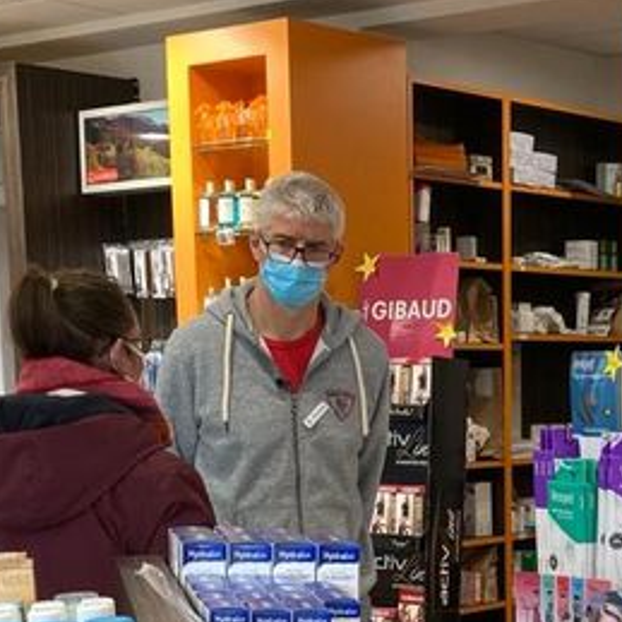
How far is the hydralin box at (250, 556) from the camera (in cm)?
190.7
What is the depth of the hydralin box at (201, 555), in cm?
191.6
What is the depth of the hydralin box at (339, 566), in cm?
188.8
